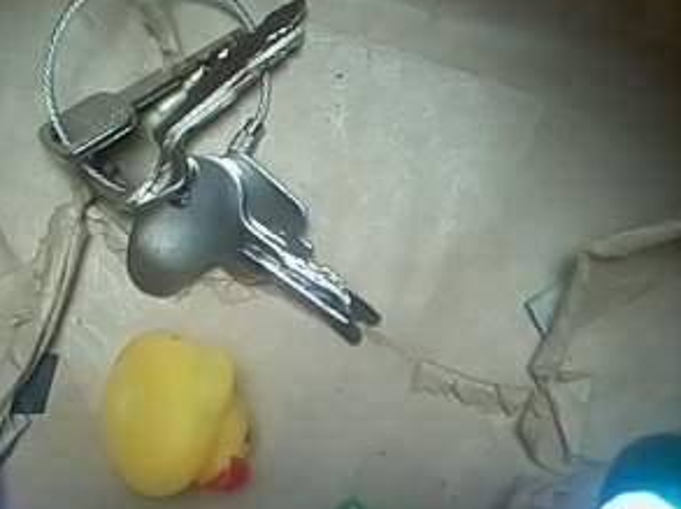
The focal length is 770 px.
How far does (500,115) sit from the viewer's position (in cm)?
17.5

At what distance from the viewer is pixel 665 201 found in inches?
6.85

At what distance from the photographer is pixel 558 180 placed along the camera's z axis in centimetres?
17.4

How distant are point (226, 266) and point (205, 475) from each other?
1.78 inches

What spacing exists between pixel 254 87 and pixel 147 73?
0.97 inches

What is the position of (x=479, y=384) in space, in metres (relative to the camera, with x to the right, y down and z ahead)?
(0.030, 0.028, 0.169)

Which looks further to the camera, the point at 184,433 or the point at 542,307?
the point at 542,307

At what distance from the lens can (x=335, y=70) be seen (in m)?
0.174

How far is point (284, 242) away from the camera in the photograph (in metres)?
0.166

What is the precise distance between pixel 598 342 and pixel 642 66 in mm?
62

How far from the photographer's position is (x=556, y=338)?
0.168 meters

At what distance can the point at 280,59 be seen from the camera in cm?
17.2

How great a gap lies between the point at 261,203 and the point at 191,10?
1.92 inches

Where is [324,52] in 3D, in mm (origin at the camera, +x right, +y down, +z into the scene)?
(-3, -46, 174)

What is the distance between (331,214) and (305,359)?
0.106ft

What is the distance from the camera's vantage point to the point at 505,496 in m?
0.168

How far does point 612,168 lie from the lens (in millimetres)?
175

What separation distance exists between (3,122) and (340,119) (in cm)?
7.7

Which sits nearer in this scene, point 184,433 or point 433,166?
point 184,433

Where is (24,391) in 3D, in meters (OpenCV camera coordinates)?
(-0.070, 0.031, 0.163)
